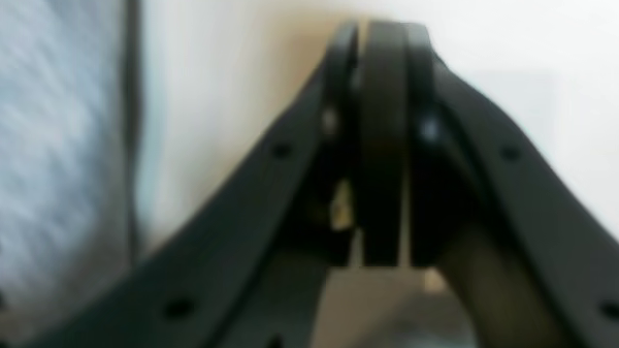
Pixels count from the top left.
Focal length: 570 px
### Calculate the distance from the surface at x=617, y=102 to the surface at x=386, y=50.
0.058m

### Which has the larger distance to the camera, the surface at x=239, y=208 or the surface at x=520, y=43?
the surface at x=520, y=43

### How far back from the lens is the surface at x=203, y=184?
0.167m

